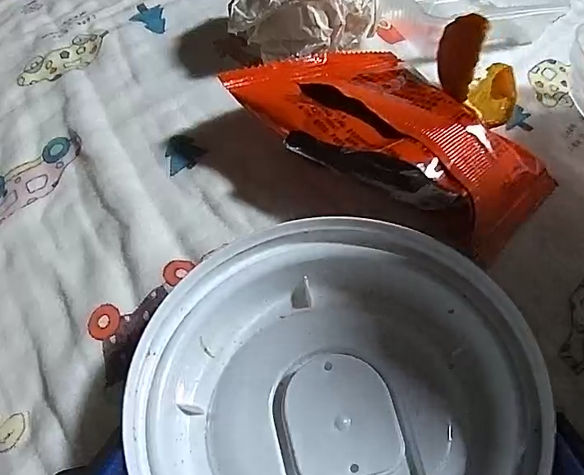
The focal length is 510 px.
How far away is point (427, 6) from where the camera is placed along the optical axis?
23.2 centimetres

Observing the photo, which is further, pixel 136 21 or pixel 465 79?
pixel 136 21

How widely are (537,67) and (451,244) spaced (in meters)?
0.117

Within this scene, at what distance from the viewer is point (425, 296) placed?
0.392ft

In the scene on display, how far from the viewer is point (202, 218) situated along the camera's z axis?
0.536 feet

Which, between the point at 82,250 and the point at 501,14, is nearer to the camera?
the point at 82,250

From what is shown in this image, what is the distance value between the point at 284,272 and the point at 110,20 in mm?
188

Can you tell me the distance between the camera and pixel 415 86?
165 millimetres

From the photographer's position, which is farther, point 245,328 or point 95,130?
point 95,130

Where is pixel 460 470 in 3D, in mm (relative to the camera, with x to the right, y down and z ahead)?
(38, 53, 102)

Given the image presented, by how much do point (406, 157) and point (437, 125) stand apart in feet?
0.057

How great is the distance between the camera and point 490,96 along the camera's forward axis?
160mm

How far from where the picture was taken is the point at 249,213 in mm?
164

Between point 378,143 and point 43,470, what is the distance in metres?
0.134

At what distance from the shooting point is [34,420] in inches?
5.01

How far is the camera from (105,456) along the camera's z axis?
9.4 centimetres

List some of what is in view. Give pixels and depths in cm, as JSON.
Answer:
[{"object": "torn orange wrapper", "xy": [391, 132], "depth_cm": 14.3}, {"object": "white cup lid", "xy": [337, 428], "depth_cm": 11.0}]

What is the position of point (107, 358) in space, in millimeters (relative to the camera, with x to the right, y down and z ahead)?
(-54, 34, 137)
